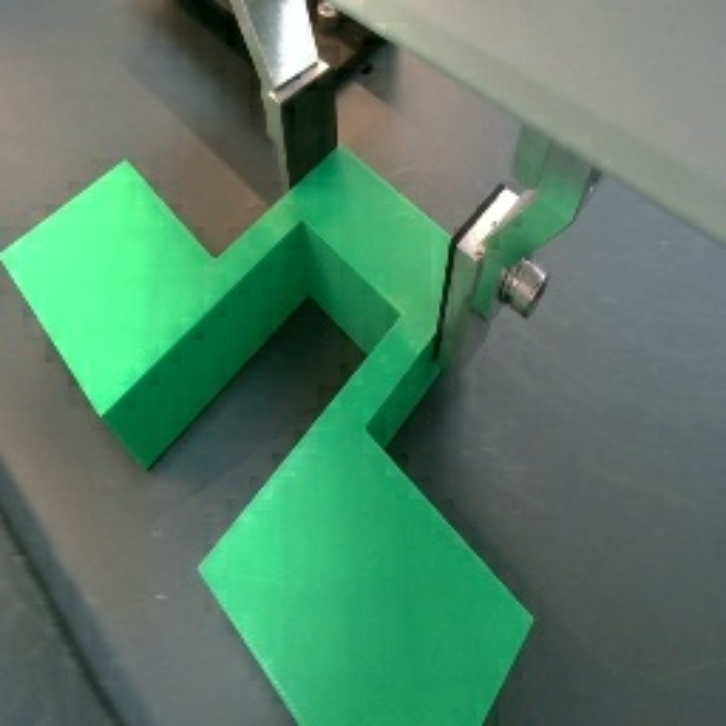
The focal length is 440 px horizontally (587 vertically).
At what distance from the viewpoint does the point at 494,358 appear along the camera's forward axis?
15.7cm

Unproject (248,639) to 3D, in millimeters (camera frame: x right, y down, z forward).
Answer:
(-25, 48, 102)

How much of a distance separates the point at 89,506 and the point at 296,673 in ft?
0.261

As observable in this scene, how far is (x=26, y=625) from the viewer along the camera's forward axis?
112 millimetres

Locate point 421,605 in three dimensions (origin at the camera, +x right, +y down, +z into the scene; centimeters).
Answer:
(1.6, 4.4, 10.6)

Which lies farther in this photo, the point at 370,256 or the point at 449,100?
the point at 449,100

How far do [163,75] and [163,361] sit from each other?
141 mm

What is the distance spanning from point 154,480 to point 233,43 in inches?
6.98

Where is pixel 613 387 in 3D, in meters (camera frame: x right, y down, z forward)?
(0.090, 0.007, 0.153)

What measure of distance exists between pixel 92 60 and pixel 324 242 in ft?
0.541

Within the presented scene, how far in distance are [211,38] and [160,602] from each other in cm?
21.0

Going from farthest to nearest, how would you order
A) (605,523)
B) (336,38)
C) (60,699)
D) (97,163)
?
(336,38), (97,163), (605,523), (60,699)

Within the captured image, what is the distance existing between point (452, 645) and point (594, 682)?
0.046 meters

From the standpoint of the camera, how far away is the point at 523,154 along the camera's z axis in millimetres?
97

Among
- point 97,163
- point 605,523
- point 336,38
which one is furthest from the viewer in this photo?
point 336,38

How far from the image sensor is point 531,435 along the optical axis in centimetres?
14.5

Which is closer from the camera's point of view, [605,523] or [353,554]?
[353,554]

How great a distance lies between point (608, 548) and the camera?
0.131 m

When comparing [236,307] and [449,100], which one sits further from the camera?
[449,100]

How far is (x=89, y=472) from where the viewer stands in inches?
5.48

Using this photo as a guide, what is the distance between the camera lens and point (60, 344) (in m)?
0.135

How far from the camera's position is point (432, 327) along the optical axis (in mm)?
138

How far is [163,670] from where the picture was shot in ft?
0.386
